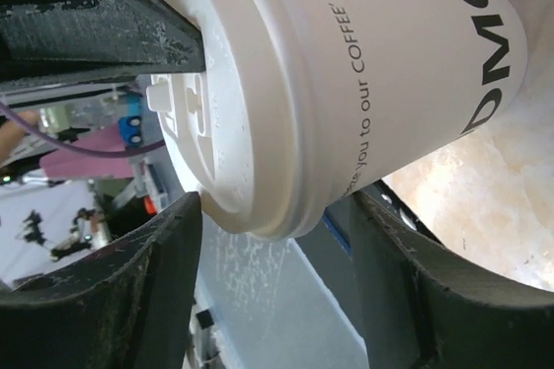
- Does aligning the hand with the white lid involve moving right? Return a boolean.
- False
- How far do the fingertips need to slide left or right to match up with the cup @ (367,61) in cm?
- Close to 2.4 centimeters to the right.
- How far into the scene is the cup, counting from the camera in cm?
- About 10.9 centimeters from the camera.
